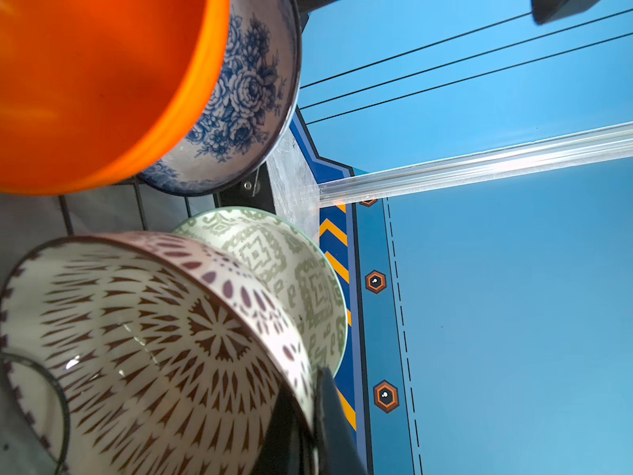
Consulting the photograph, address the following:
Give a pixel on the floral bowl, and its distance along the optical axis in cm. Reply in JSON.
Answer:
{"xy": [250, 82], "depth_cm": 16.4}

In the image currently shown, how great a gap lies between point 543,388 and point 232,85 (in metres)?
0.577

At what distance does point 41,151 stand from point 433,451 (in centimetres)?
57.0

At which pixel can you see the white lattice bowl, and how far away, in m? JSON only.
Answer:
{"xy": [151, 349], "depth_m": 0.125}

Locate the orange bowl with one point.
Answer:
(60,90)

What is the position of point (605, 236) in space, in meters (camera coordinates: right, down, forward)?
(0.505, -0.002, 0.484)

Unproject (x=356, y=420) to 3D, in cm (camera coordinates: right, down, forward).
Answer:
(7.1, 30.5, 48.8)

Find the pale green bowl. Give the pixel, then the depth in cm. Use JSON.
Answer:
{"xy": [298, 267], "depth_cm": 17.5}

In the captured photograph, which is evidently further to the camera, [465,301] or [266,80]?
[465,301]

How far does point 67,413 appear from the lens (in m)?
0.102

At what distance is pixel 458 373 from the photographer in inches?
18.58

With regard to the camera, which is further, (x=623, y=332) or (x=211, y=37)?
(x=623, y=332)

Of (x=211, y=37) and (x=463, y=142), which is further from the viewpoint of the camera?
(x=463, y=142)

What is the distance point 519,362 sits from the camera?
45.4 cm

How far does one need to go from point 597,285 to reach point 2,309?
0.685m

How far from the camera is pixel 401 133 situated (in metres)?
0.532

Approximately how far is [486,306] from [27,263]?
1.924ft

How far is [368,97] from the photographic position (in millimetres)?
461

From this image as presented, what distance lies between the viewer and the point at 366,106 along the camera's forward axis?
0.478 m

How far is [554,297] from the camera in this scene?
0.473 m

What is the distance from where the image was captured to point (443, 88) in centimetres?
44.6
